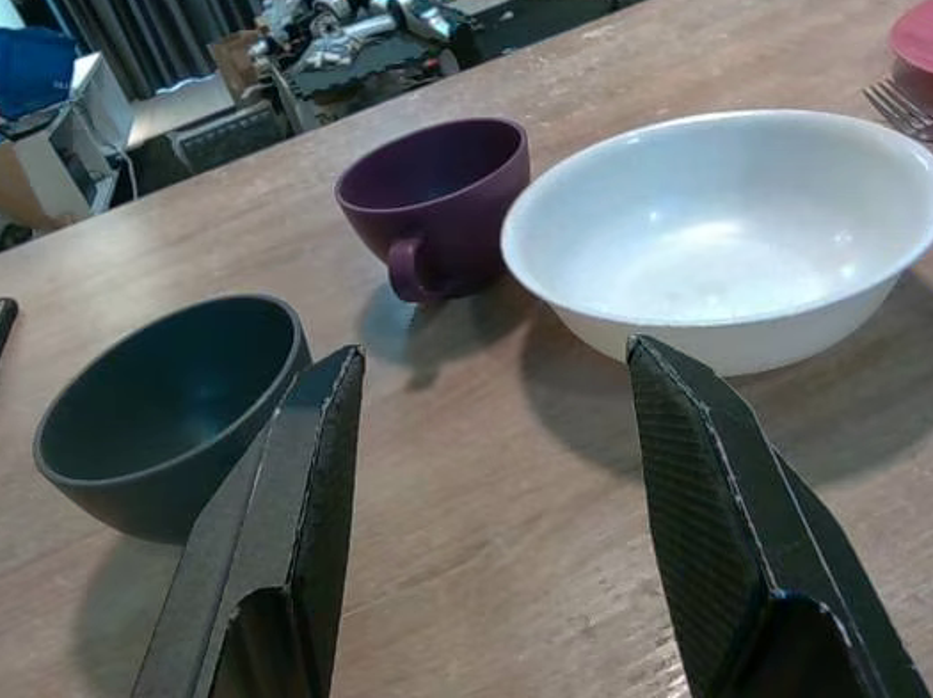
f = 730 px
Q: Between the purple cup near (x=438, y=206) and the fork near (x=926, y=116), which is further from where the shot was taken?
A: The fork
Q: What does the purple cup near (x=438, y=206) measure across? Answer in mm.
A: 82 mm
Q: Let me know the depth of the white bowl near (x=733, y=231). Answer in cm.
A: 31.9 cm
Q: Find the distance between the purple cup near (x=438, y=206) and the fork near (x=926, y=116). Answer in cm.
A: 26.1 cm
